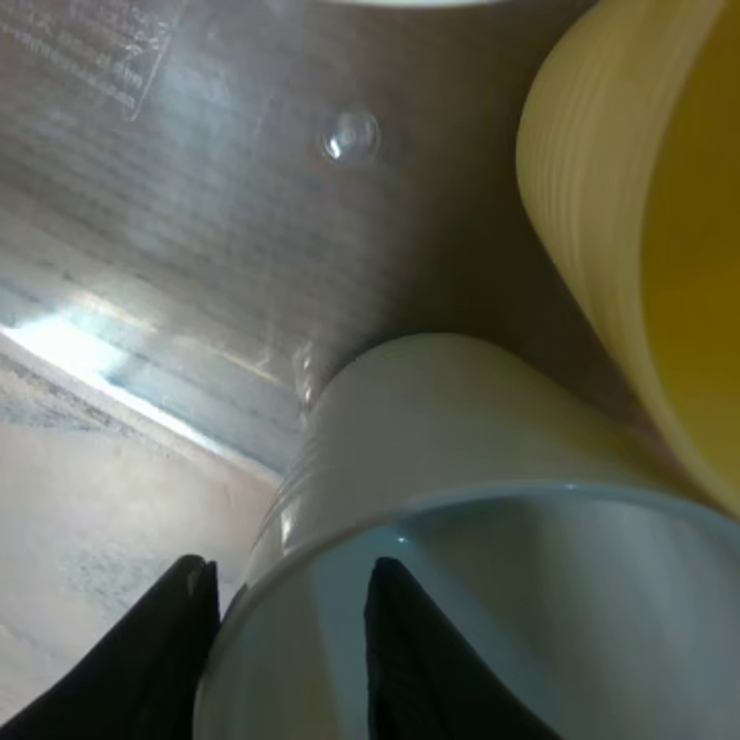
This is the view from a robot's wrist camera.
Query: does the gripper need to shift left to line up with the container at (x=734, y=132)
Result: no
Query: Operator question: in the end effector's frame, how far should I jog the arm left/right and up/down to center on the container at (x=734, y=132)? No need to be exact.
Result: Move 9 cm right and 6 cm up.
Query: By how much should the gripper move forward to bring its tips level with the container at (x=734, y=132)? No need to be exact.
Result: Roughly 7 cm ahead of the tips.
